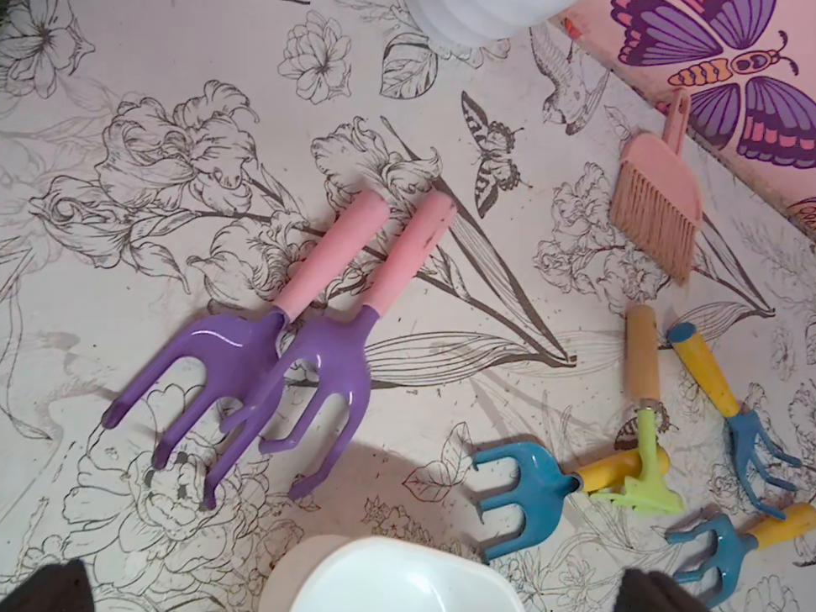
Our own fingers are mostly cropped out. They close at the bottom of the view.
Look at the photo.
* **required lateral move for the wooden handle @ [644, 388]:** Right.
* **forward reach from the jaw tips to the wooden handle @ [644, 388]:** 12.5in.
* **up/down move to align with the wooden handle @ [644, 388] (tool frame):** 7.8in down.
